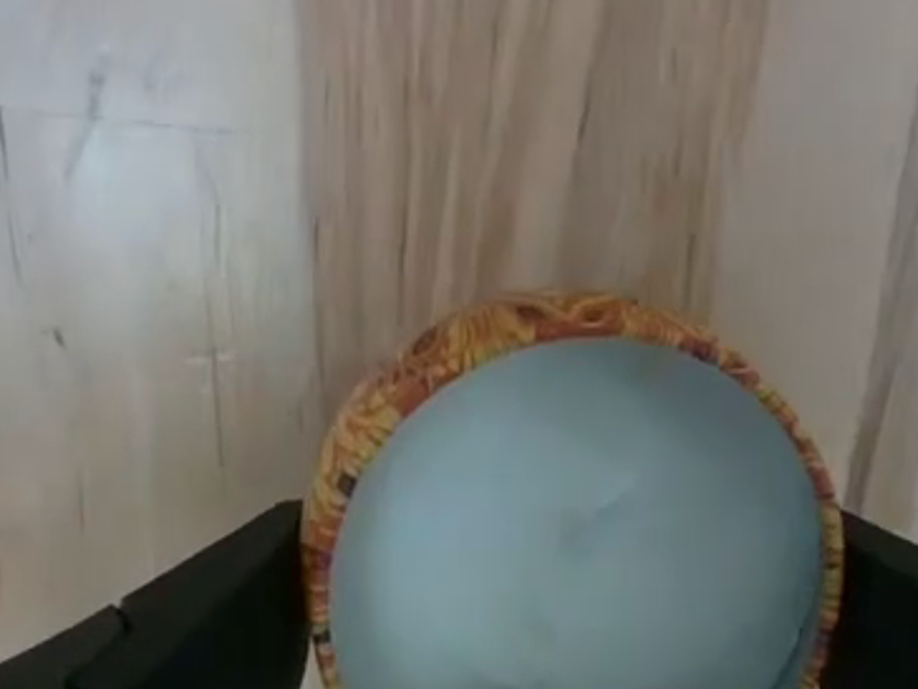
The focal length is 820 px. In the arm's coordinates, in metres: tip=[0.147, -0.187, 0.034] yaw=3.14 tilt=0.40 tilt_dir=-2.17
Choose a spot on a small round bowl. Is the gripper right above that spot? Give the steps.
Small round bowl: at (571, 569)
Spot straight below the gripper: (558, 551)
Gap right in the picture ≈ -0.004 m
Gap up in the picture ≈ 0.002 m
Picture right, in the arm's axes = (cos(yaw), sin(yaw)) = (cos(3.14), sin(3.14)) = (-1.000, 0.002)
Picture up, in the arm's axes = (-sin(yaw), cos(yaw)) = (-0.002, -1.000)
Move = gap right × picture right + gap up × picture up = -0.004 × (-1.000, 0.002) + 0.002 × (-0.002, -1.000) = (0.004, -0.002) m
New position = tip + move = (0.147, -0.187) + (0.004, -0.002) = (0.151, -0.189) m
Length of the move = √(0.004² + (-0.002)²) = 0.004 m
Lined up (within 0.02 m)? 0.004 < 0.02, so yes
